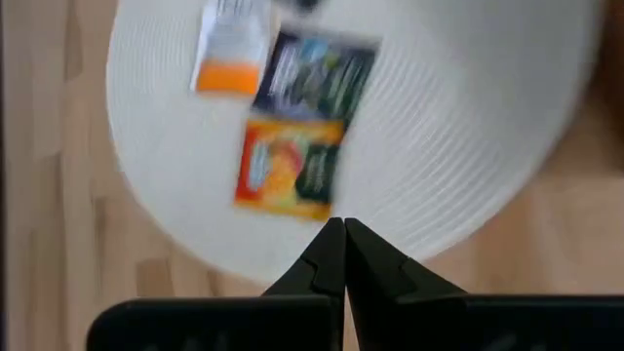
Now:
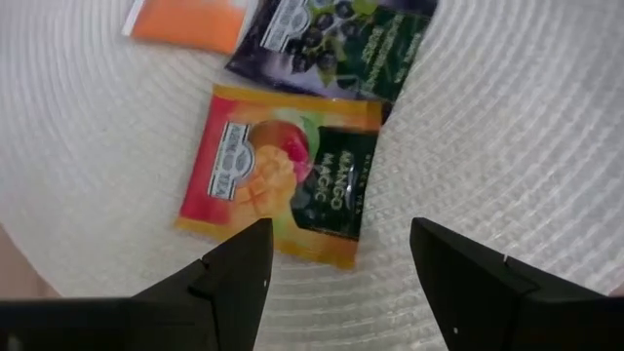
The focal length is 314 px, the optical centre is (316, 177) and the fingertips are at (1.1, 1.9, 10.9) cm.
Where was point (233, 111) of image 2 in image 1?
[258, 134]
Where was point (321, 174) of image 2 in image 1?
[309, 169]
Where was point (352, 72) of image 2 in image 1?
[325, 102]
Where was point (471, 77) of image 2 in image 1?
[396, 104]
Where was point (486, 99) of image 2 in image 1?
[405, 118]
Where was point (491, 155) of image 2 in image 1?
[409, 152]
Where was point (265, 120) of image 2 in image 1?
[276, 138]
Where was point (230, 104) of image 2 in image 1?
[256, 129]
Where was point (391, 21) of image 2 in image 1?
[347, 68]
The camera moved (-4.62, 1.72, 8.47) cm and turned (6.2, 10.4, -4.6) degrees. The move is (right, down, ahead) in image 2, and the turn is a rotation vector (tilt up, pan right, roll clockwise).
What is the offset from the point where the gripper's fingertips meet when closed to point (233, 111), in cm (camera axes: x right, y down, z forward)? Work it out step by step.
In image 1: (258, 134)
Lens distortion: small
With the camera's turn undone = (258, 134) rotated by (-6.2, -10.4, 4.6) degrees = (200, 160)
Disparity in y = 160 - 111 = 49 px
Pixels from centre = 160 - 177 = -17 px
Depth = (focal length · move down - pixels from centre · move ahead) / disparity = (314 · 1.72 - (-17) · 8.47) / 49 = (540.08 - (-143.99)) / 49 = 684.07 / 49 = 14.0 cm
Right of the camera = (x - centre x) · depth / focal length = (233 - 316) · 14.0 / 314 = -3.7 cm
Down from the camera = (y - centre y) · depth / focal length = (111 - 177) · 14.0 / 314 = -2.9 cm
Offset = (right, down, depth) - fingertips = (-3.7, -2.9, 14.0) - (1.1, 1.9, 10.9) = (-4.8, -4.8, 3.1) cm
Would closing now pinch that exact spot? no
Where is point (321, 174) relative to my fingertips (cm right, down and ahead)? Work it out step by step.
In image 1: (309, 169)
Lens distortion: small
With the camera's turn undone = (309, 169) rotated by (-6.2, -10.4, 4.6) degrees = (250, 200)
Disparity in x = 250 - 321 = -71 px
Pixels from centre = 250 - 316 = -66 px
Depth = (focal length · move right - pixels from centre · move ahead) / disparity = (314 · (-4.62) - (-66) · 8.47) / (-71) = (-1450.68 - (-559.02)) / (-71) = -891.66 / (-71) = 12.6 cm
Right of the camera = (x - centre x) · depth / focal length = (321 - 316) · 12.6 / 314 = 0.2 cm
Down from the camera = (y - centre y) · depth / focal length = (174 - 177) · 12.6 / 314 = -0.1 cm
Offset = (right, down, depth) - fingertips = (0.2, -0.1, 12.6) - (1.1, 1.9, 10.9) = (-0.9, -2.0, 1.7) cm
Would closing now pinch that exact spot? no
